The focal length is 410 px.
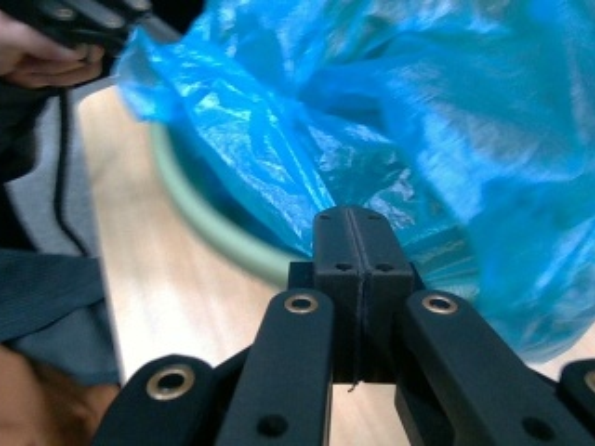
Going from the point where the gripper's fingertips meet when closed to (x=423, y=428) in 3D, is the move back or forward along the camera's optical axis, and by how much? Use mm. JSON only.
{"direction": "back", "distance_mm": 46}

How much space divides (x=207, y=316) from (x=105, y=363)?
0.319 feet

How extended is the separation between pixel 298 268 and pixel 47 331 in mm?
371

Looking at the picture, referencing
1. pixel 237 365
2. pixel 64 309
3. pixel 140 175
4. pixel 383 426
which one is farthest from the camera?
pixel 140 175

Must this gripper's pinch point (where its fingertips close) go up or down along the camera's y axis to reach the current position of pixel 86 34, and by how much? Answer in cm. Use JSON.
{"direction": "up", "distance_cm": 10.7}

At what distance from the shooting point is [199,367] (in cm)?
6.1

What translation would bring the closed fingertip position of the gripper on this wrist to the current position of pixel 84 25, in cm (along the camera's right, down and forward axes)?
(-12.3, -11.0, 10.1)

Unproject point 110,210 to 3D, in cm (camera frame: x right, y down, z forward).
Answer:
(-19.0, -1.2, 41.4)

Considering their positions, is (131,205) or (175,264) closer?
(175,264)

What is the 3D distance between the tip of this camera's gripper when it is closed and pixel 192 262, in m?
0.273

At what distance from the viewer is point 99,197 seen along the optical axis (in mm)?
426

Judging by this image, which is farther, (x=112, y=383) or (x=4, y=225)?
(x=4, y=225)

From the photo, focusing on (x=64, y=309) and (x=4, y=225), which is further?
(x=4, y=225)

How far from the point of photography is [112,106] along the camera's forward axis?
0.517 metres

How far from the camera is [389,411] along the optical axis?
269 mm

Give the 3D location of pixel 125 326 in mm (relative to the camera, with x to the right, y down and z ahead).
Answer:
(-142, 85, 336)

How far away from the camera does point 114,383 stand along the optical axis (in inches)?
13.20

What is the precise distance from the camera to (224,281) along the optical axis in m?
0.346

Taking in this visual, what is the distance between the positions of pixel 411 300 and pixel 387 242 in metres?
0.020

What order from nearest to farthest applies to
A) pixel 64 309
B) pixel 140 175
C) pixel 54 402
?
pixel 54 402 → pixel 64 309 → pixel 140 175

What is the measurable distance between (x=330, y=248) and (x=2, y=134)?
350mm

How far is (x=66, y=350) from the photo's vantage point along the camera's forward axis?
0.354 m

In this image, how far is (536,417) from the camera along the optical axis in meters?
0.047

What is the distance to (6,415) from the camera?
0.979 ft

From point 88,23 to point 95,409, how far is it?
28.7 centimetres

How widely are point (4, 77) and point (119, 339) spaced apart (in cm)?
21.0

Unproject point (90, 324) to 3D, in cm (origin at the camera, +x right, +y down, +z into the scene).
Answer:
(-18.8, 9.2, 37.0)
